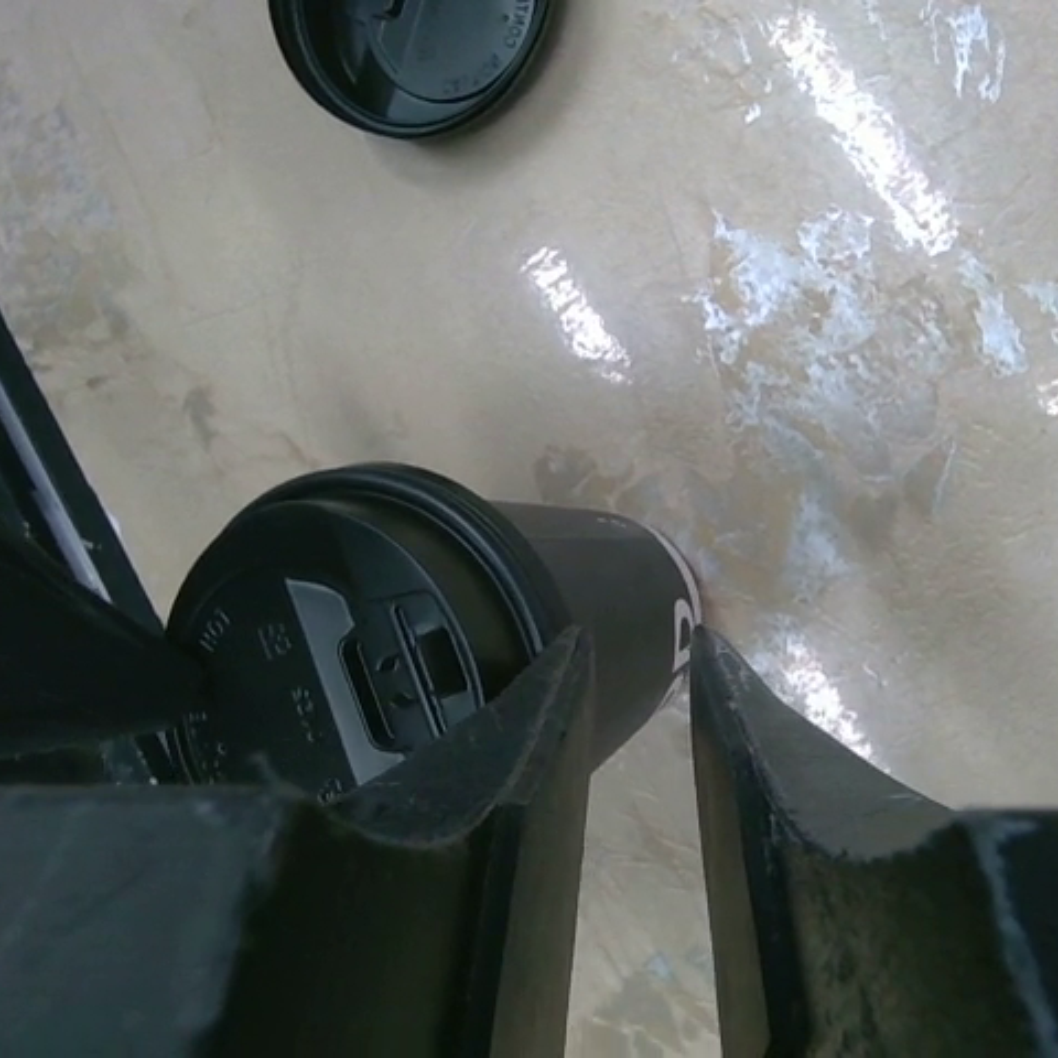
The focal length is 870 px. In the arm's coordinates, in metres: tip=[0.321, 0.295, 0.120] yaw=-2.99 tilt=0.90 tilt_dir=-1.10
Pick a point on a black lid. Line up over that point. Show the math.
Black lid: pixel (400, 67)
Going straight down, the gripper lands at: (780, 591)
Offset right in the picture ≈ -0.117 m
Offset up in the picture ≈ 0.163 m
Picture right, in the arm's axes = (cos(yaw), sin(yaw)) = (cos(-2.99), sin(-2.99)) = (-0.989, -0.151)
Picture up, in the arm's axes = (-sin(yaw), cos(yaw)) = (0.151, -0.989)
Move = offset right × picture right + offset up × picture up = -0.117 × (-0.989, -0.151) + 0.163 × (0.151, -0.989) = (0.140, -0.144) m
New position = tip + move = (0.321, 0.295) + (0.140, -0.144) = (0.461, 0.151) m
Distance to move = √(0.140² + (-0.144)²) = 0.201 m
Lined up before the move (within 0.02 m)? 0.201 ≥ 0.02, so no
